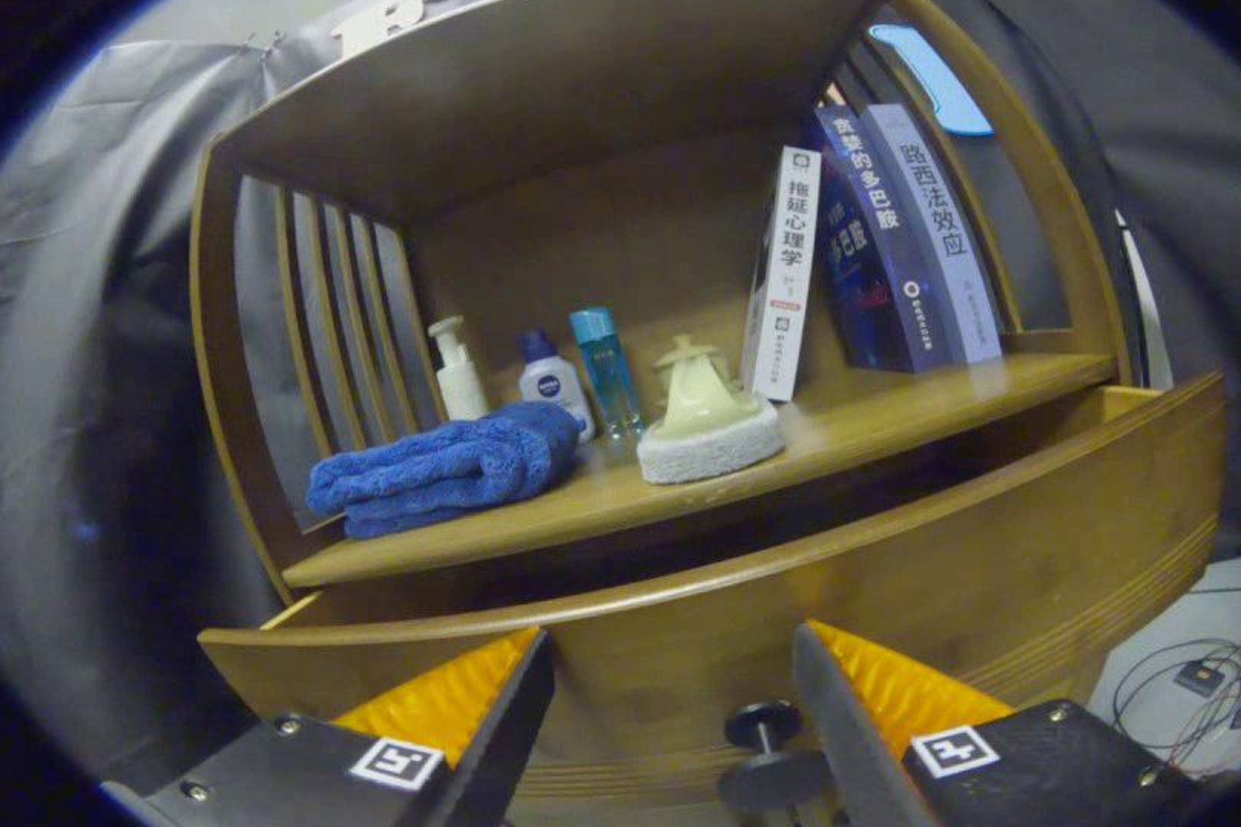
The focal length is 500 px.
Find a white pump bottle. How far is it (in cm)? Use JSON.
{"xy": [457, 370], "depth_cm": 48.7}
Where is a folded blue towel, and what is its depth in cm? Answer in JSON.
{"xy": [444, 471], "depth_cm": 27.1}
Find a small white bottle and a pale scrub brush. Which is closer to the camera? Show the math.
Small white bottle: at (551, 382), depth: about 49.9 cm
Pale scrub brush: at (706, 422), depth: about 23.3 cm
Compare the depths: 23.3 < 49.9
Closer to the camera: pale scrub brush
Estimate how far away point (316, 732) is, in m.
0.060
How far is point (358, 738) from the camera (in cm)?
6.3
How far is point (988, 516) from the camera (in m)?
0.139
